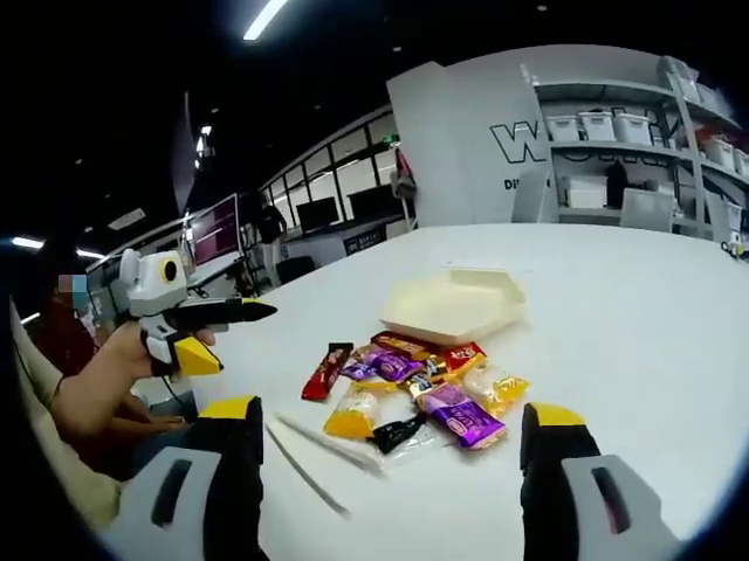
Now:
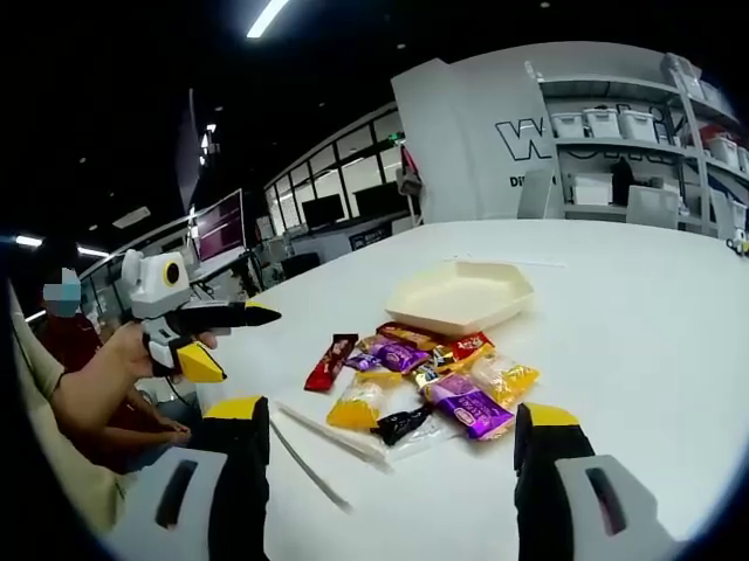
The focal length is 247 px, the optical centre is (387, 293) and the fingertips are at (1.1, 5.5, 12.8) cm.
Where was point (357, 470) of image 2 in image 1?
[354, 478]
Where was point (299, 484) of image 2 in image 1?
[297, 490]
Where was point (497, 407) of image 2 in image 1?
[488, 417]
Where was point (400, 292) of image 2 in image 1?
[395, 300]
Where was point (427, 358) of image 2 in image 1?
[421, 368]
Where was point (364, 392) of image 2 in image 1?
[360, 401]
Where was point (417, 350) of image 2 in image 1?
[411, 360]
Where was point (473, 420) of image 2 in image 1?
[465, 429]
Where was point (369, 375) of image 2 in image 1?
[364, 385]
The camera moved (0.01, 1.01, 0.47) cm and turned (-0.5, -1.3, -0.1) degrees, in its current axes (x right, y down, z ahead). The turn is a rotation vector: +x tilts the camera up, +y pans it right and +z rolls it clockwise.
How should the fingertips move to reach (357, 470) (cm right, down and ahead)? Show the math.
Same point in image 1: (354, 478)
Lens distortion: too large to triangulate
Depth by eye ≈ 14.7 cm
Right of the camera ≈ -2.3 cm
Down from the camera ≈ 13.1 cm
Offset = (right, down, depth) - fingertips = (-2.3, 13.1, 14.7) - (1.1, 5.5, 12.8) = (-3.4, 7.6, 1.9) cm
Is that point where the fingertips would close? no
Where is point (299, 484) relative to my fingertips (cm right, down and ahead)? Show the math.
Same point in image 1: (297, 490)
Lens distortion: too large to triangulate
Depth by eye ≈ 13.7 cm
Right of the camera ≈ -6.7 cm
Down from the camera ≈ 14.5 cm
Offset = (right, down, depth) - fingertips = (-6.7, 14.5, 13.7) - (1.1, 5.5, 12.8) = (-7.8, 9.0, 0.9) cm
Is that point where the fingertips would close? no
